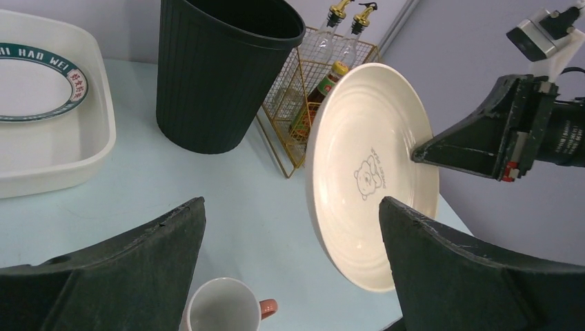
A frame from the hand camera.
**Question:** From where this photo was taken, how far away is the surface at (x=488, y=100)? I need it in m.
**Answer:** 0.297 m

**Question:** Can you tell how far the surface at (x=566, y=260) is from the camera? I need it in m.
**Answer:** 0.689 m

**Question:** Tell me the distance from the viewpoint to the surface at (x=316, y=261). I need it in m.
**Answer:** 0.537 m

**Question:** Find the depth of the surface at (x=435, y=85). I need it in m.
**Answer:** 0.892 m

